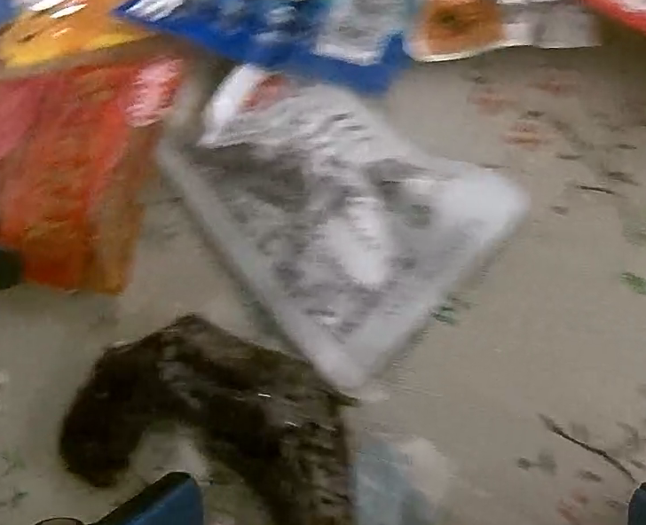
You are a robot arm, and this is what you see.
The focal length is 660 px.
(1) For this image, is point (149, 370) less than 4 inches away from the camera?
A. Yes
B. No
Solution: B
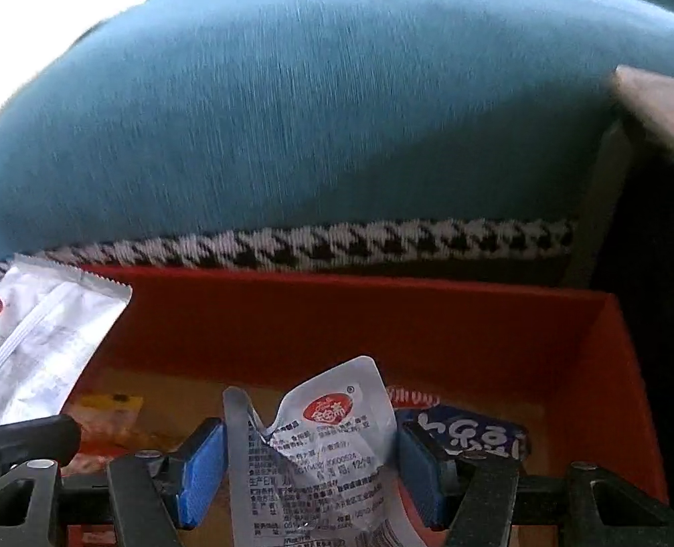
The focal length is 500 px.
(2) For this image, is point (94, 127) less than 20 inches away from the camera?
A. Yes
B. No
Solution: A
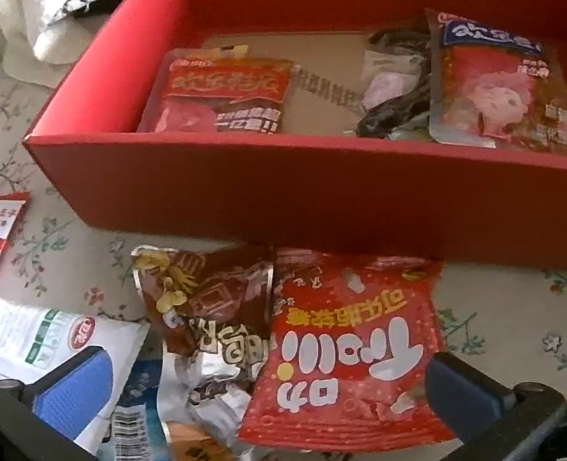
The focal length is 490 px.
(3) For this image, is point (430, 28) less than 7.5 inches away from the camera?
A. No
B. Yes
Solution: A
